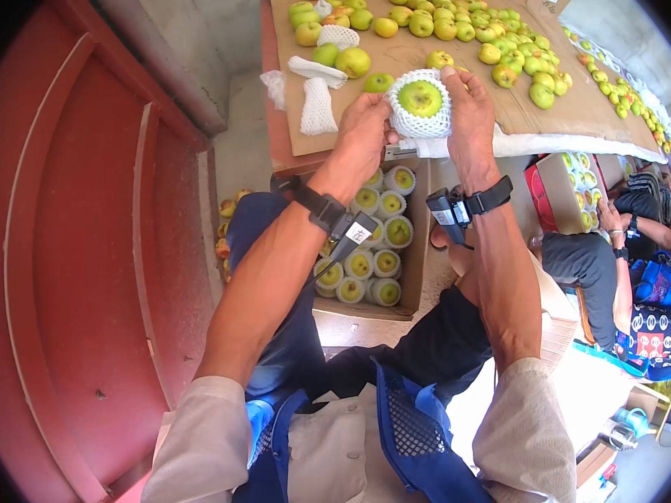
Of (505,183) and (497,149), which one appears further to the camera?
(497,149)

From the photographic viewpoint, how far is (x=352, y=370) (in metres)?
0.458

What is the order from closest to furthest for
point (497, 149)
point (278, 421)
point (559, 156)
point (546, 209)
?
1. point (278, 421)
2. point (497, 149)
3. point (559, 156)
4. point (546, 209)

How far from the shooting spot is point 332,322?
2.561ft

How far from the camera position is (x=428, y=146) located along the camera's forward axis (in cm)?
39.8

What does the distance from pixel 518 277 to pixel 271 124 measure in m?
0.468

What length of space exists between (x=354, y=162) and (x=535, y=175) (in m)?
0.924

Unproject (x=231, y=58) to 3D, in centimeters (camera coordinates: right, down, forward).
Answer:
(-44.0, -81.9, 79.6)

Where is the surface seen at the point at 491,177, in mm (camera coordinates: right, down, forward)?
(183, -89, 254)

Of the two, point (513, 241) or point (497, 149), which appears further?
point (497, 149)

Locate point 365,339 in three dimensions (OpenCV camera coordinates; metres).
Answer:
(0.096, 0.279, 0.778)

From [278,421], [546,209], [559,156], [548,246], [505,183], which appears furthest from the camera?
[546,209]

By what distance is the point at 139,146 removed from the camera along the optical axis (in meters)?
0.438

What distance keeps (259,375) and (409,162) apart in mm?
642

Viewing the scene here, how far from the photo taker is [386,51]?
450mm

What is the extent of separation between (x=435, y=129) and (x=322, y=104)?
216 mm

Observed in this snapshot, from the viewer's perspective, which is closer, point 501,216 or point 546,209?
point 501,216

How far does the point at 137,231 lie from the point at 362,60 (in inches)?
21.98

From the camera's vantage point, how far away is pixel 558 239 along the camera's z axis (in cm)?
46.0

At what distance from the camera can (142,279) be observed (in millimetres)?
402

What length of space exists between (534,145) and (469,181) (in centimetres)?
35.7

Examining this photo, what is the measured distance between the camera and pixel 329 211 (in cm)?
27.9

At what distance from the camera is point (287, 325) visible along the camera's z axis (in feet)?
1.139
